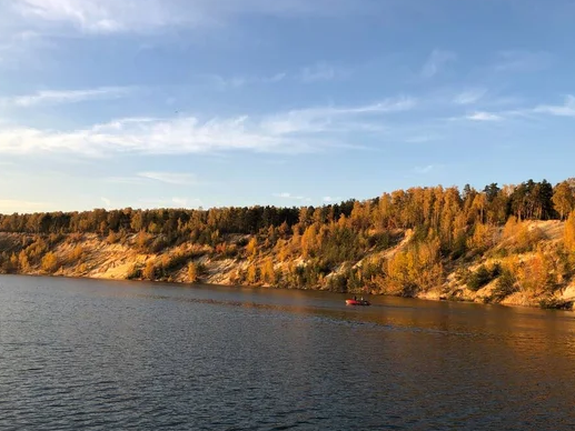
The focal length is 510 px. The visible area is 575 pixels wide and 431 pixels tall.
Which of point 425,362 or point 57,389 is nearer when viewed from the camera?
point 57,389

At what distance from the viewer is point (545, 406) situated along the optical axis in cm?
3961

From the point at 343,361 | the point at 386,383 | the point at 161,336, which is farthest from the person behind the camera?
the point at 161,336

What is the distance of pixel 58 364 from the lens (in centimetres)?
4812

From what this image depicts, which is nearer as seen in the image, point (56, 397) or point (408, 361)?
point (56, 397)

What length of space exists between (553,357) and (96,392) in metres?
51.5

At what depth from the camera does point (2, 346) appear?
56.2 meters

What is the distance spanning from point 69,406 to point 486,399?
31590mm

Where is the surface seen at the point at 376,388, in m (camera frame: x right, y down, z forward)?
(7.64, 14.84, 43.64)

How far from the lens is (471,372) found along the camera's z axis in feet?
168

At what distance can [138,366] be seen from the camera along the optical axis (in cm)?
4944

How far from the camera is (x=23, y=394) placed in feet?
124

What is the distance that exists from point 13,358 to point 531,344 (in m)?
64.0

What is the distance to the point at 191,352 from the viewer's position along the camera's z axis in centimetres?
5772

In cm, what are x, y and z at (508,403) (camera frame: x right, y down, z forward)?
(1746, 1489, 3990)

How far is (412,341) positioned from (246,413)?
41.8 m

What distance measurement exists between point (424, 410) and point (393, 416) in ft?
9.91

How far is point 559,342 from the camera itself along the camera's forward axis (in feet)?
240

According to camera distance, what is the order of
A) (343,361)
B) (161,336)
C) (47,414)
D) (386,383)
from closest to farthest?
(47,414), (386,383), (343,361), (161,336)

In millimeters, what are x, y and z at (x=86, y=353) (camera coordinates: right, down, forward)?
(-20974, 14487, 53999)

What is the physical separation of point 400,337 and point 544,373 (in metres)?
26.7

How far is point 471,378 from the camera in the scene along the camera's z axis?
48595 mm

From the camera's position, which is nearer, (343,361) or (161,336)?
(343,361)
